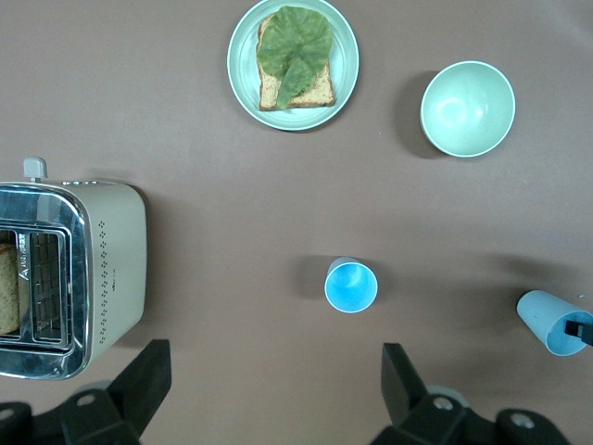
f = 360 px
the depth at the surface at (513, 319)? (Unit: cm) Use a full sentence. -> From the lens, the surface at (513, 319) is about 61.3 cm away.
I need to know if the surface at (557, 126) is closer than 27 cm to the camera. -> no
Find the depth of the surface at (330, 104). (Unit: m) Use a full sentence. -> The surface at (330, 104) lies at roughly 0.555 m from the camera.
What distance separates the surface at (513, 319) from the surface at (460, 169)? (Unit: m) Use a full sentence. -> The actual distance between the surface at (513, 319) and the surface at (460, 169) is close to 0.277 m.
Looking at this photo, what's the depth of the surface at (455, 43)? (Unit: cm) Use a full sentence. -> From where the picture was taken, the surface at (455, 43) is about 55.2 cm away.
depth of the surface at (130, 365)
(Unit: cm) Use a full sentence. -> The depth of the surface at (130, 365) is 12.8 cm.
